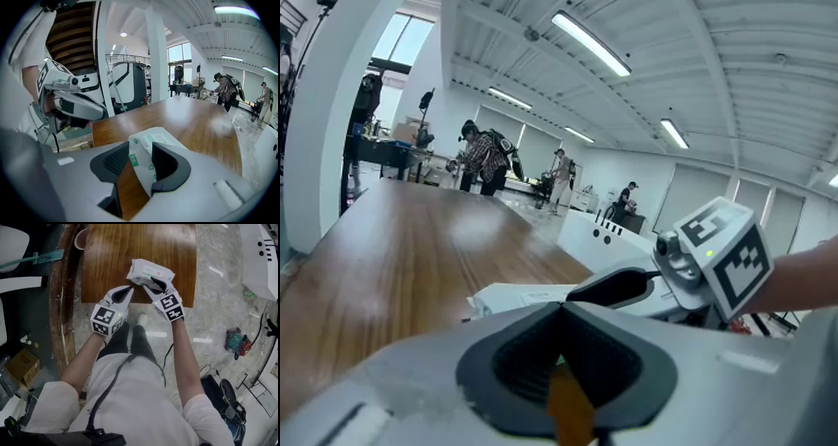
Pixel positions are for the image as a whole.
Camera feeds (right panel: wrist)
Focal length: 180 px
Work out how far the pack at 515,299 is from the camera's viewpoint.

0.22 m.

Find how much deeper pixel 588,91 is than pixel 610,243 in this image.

Looks like 0.88 m.

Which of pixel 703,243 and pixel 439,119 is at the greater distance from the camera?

Pixel 439,119 is farther.

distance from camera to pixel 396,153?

Roughly 0.90 m from the viewpoint.

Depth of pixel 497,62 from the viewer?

Estimated at 2.73 m.

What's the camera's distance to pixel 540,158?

Around 5.02 m.

